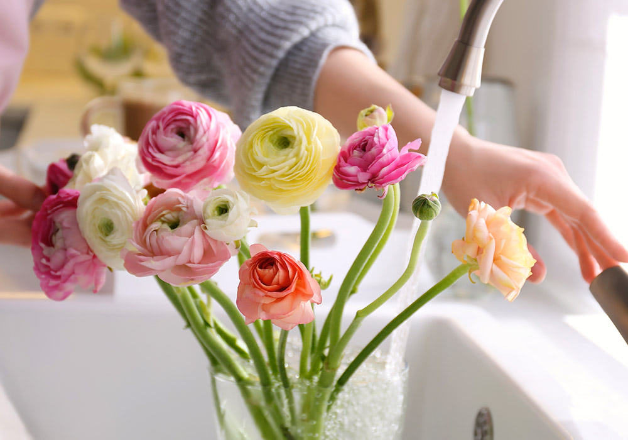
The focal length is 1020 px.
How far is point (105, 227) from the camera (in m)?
0.694
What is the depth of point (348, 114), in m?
1.042
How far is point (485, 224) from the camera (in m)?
0.667
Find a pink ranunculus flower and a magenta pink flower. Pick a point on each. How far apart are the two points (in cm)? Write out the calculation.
Pink ranunculus flower: pixel (175, 242), depth ≈ 65.6 cm
Magenta pink flower: pixel (63, 248), depth ≈ 71.3 cm
Offset across the image ≈ 8.6 cm
Depth offset = 71.3 − 65.6 = 5.7 cm
Distance = √(offset across the image² + depth offset²) = √(8.6² + 5.7²) = 10.3 cm
